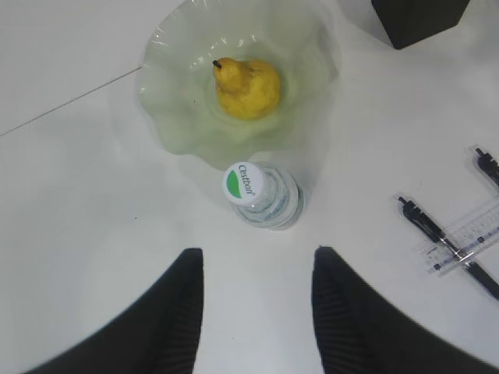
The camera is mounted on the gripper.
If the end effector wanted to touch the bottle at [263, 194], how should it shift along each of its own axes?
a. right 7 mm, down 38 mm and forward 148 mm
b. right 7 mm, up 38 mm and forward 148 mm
a. right 7 mm, down 38 mm and forward 148 mm
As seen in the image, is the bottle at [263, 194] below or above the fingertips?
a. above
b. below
a. above
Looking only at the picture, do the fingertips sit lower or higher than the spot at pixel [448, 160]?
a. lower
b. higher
a. lower
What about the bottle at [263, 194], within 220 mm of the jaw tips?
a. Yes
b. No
a. Yes
